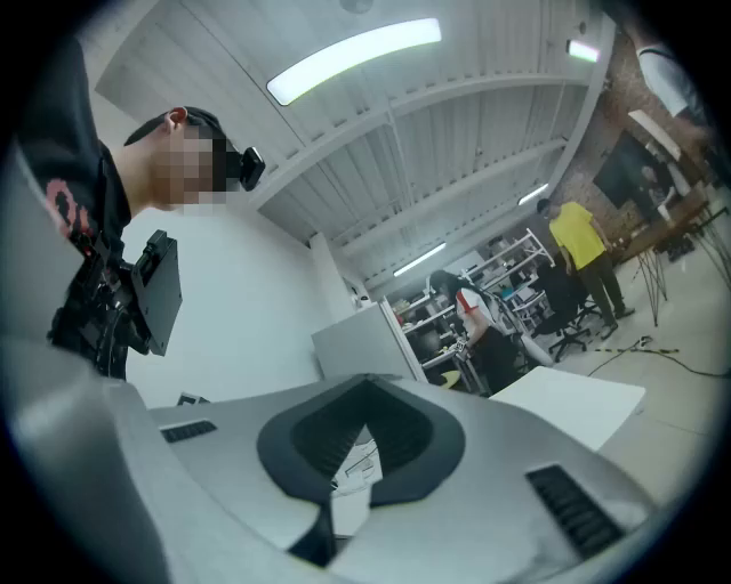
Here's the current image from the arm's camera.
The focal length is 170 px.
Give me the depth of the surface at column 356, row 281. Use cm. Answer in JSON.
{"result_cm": 256.1}
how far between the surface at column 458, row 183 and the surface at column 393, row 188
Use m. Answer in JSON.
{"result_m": 1.194}
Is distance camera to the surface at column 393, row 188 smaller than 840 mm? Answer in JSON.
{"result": false}
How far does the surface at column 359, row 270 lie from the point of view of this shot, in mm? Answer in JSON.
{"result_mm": 3623}
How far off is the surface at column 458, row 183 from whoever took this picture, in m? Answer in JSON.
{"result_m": 2.295}
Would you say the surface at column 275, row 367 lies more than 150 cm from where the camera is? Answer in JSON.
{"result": false}
